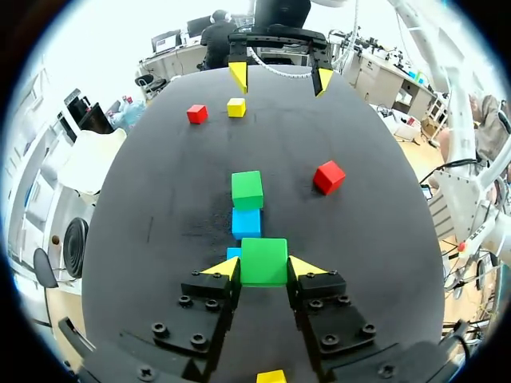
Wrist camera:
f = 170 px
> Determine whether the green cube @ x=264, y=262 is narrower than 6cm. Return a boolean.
true
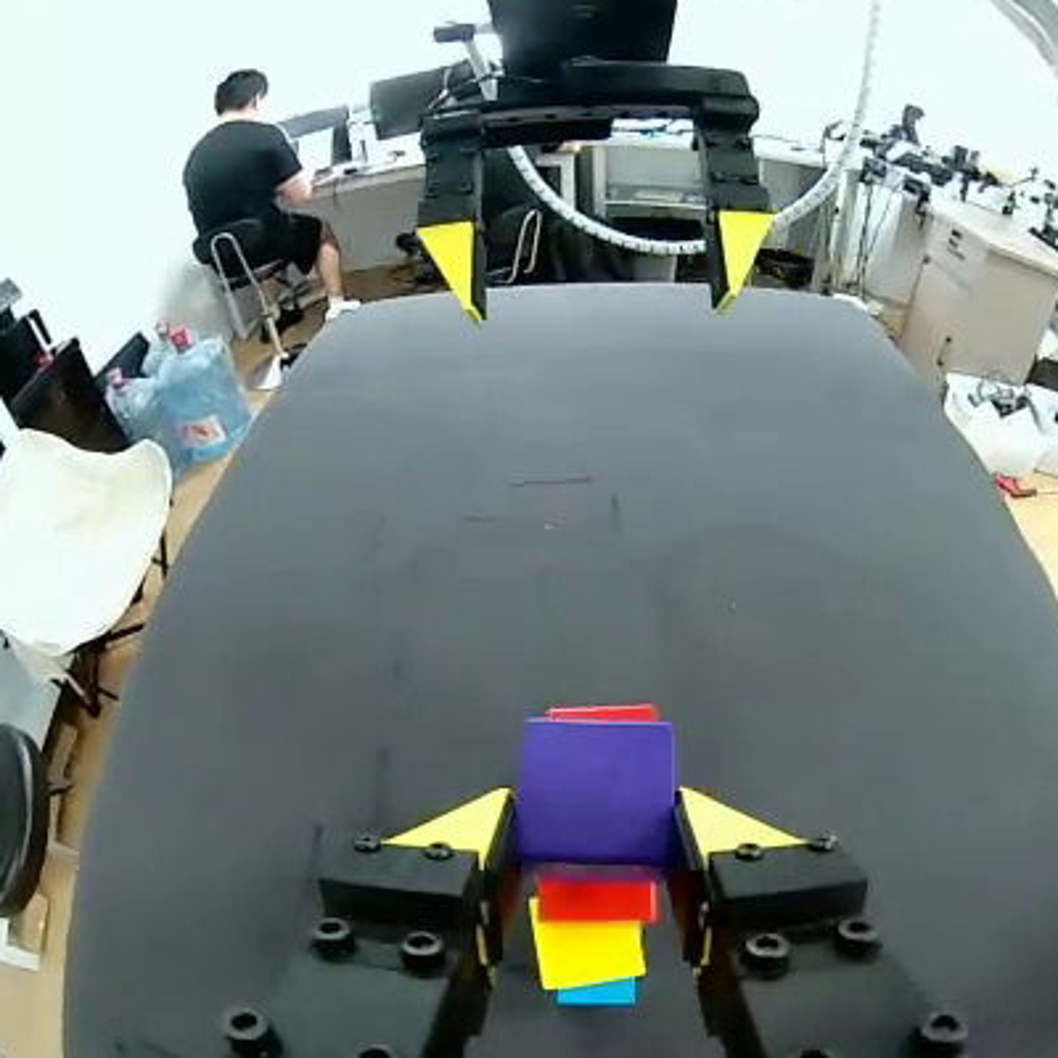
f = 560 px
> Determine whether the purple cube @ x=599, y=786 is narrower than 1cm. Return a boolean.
false
